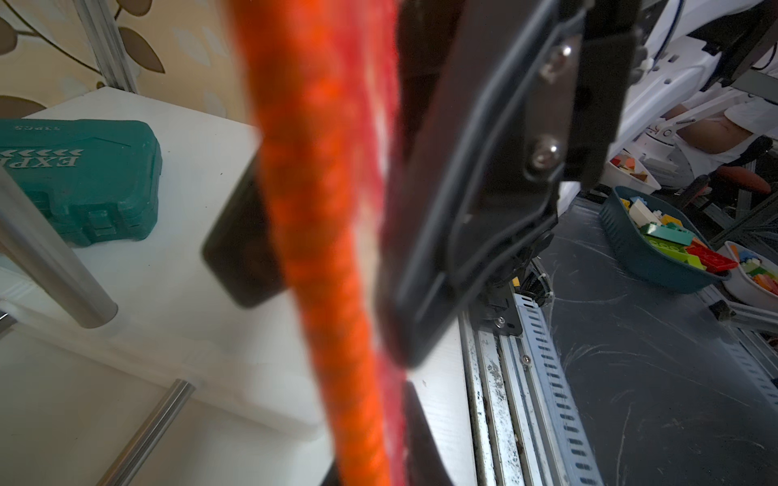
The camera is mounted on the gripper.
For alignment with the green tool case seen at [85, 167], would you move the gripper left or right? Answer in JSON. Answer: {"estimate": "left"}
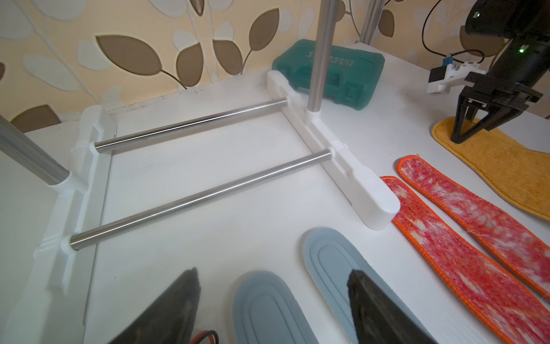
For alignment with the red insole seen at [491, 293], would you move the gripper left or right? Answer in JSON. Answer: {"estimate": "right"}
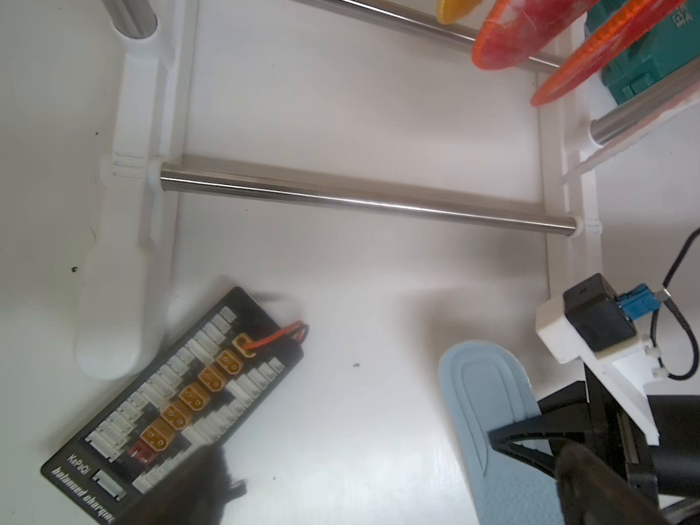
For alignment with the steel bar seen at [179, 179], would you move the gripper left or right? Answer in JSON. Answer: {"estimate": "left"}
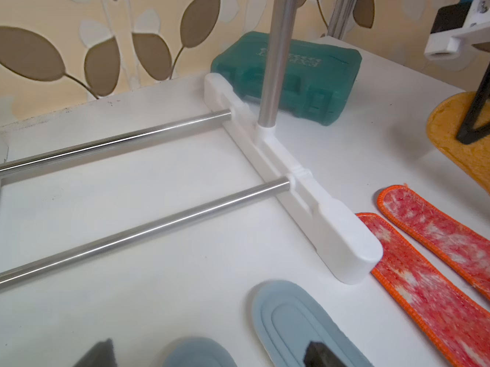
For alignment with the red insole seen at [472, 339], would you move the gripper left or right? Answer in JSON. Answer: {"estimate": "right"}
